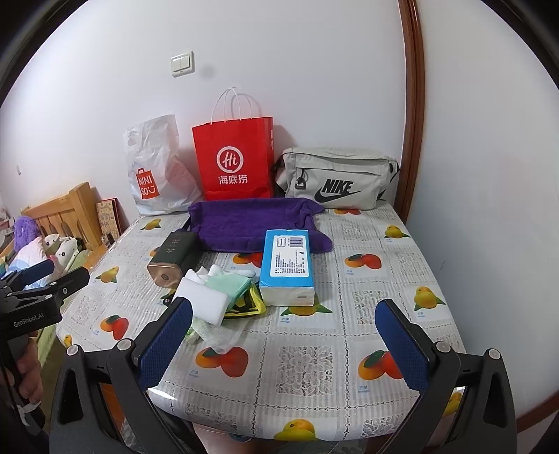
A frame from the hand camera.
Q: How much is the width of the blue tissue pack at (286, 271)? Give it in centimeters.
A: 8.6 cm
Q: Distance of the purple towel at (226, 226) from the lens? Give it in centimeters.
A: 57.9 cm
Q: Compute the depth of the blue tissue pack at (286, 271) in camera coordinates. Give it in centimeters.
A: 35.7 cm
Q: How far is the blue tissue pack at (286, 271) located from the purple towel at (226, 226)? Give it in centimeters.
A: 28.9 cm
